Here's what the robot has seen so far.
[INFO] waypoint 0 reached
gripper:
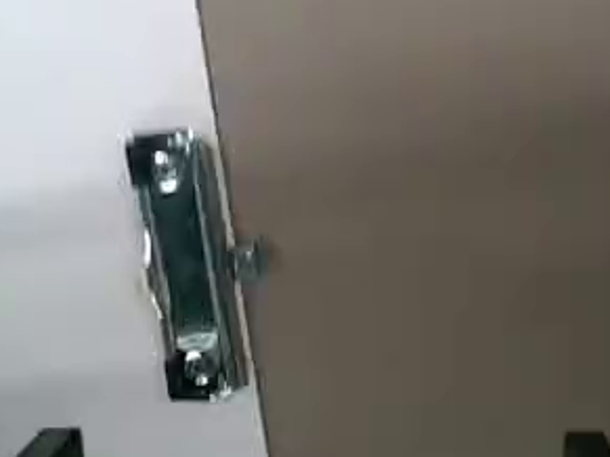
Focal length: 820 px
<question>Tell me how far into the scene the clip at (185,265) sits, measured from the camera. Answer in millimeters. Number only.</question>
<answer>282</answer>
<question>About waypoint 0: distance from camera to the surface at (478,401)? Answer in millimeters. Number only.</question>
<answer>294</answer>
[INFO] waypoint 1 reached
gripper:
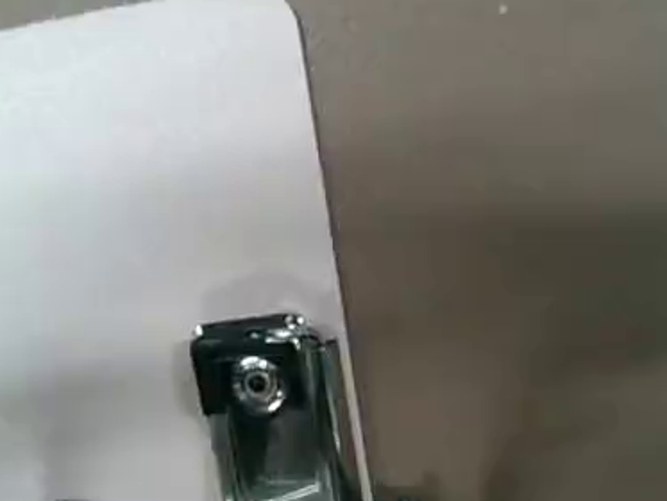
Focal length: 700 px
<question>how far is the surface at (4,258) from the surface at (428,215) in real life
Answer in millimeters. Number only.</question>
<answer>84</answer>
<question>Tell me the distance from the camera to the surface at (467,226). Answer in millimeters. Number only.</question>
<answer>134</answer>
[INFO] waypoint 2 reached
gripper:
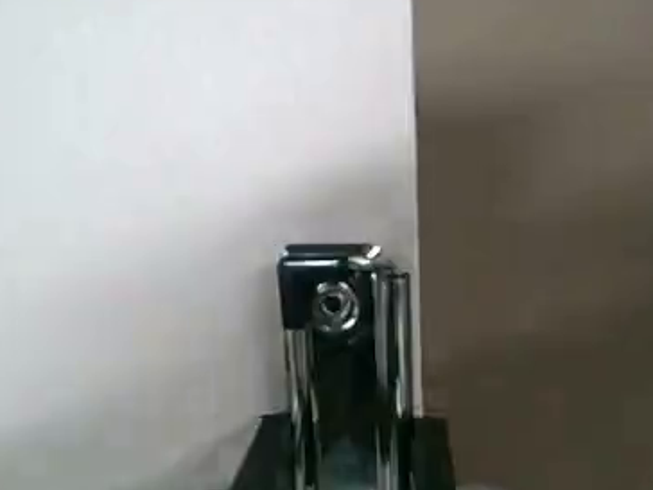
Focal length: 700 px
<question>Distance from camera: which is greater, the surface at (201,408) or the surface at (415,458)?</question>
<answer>surface at (201,408)</answer>
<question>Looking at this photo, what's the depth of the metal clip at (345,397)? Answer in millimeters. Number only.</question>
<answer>144</answer>
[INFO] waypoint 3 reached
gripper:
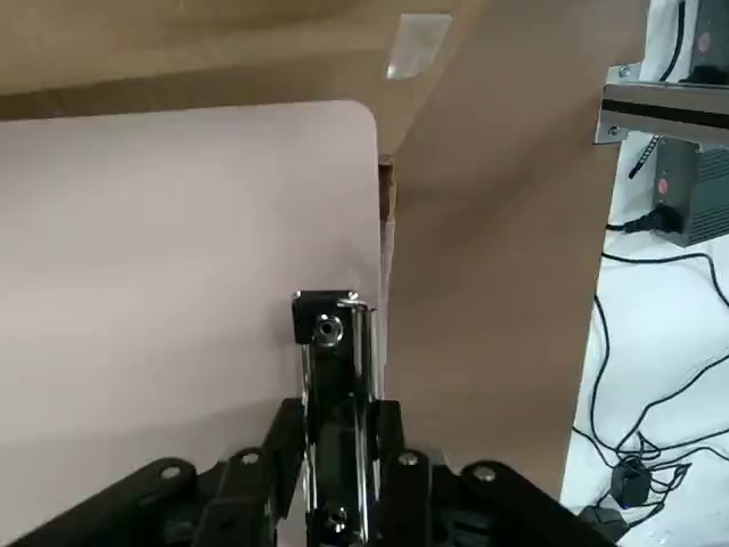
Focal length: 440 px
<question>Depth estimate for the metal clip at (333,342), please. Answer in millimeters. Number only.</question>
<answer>136</answer>
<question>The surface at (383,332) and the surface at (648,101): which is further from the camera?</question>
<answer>surface at (648,101)</answer>
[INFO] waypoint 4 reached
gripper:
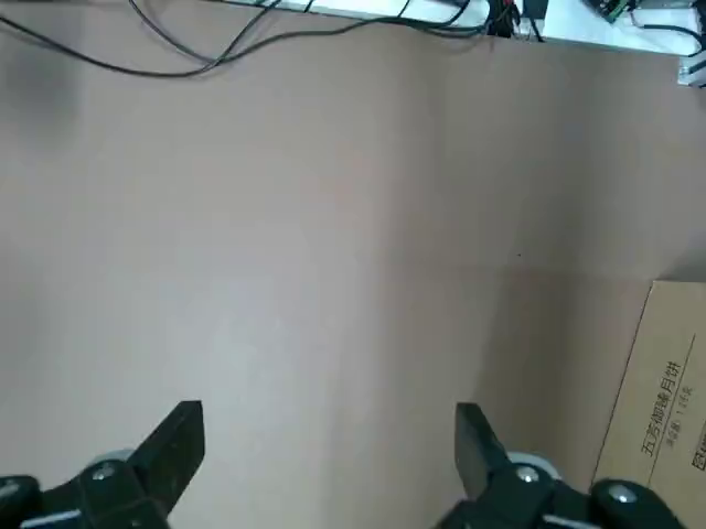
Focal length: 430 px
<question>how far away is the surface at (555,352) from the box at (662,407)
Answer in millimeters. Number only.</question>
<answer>137</answer>
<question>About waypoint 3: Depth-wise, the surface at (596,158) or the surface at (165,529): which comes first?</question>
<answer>surface at (165,529)</answer>
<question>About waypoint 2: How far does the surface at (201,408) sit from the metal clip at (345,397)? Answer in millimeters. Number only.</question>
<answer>35</answer>
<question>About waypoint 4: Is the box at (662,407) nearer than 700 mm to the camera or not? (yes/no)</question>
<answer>yes</answer>
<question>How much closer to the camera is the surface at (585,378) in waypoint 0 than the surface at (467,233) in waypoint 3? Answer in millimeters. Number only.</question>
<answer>208</answer>
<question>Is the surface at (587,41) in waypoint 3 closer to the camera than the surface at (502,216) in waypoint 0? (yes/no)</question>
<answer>no</answer>
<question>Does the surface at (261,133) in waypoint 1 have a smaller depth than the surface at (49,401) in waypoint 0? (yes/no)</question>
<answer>yes</answer>
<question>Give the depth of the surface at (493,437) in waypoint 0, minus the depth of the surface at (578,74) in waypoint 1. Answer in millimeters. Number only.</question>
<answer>168</answer>
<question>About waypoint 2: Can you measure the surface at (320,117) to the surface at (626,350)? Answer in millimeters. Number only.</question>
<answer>300</answer>
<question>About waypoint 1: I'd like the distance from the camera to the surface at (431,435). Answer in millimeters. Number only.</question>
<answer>138</answer>
